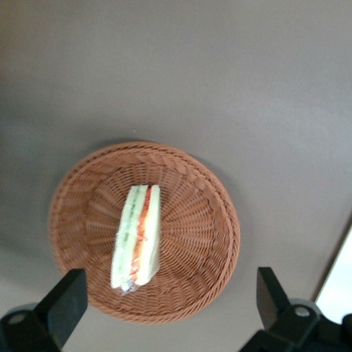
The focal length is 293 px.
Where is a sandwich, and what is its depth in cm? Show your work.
Location: (137, 236)
Endpoints: (134, 290), (137, 186)
Span in pixels = sqrt((137 - 134)^2 + (290 - 186)^2) = 104 px
True span: about 14.9 cm
Depth = focal length * true span / span in pixels = 293 * 14.9 / 104 = 42.0 cm
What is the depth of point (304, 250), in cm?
48.8
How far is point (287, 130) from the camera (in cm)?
45.1
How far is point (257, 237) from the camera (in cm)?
48.8
